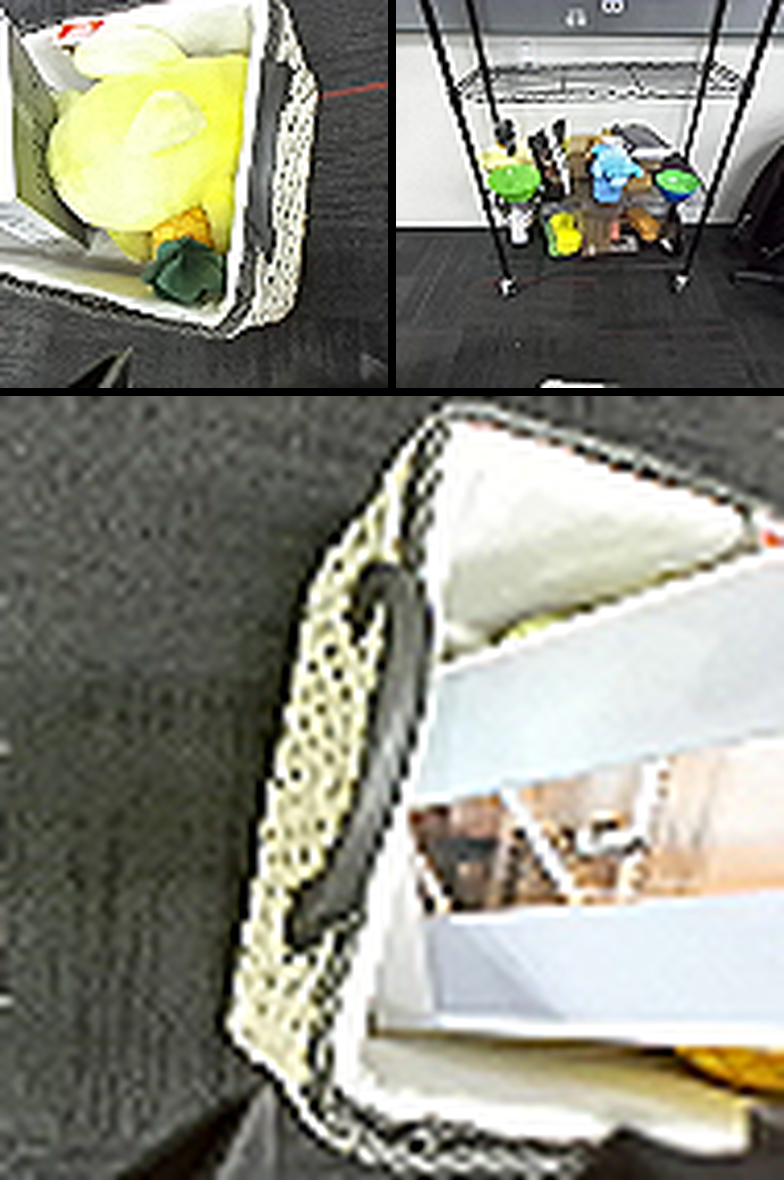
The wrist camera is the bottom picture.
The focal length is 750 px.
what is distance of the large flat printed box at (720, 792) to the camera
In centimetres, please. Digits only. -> 27.6
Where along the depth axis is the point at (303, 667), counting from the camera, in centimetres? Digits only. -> 40.4
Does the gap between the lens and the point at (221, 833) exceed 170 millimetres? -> Yes.
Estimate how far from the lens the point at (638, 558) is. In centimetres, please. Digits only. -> 36.7
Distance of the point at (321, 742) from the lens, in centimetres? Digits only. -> 34.9
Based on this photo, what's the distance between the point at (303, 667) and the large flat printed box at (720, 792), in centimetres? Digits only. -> 22.1
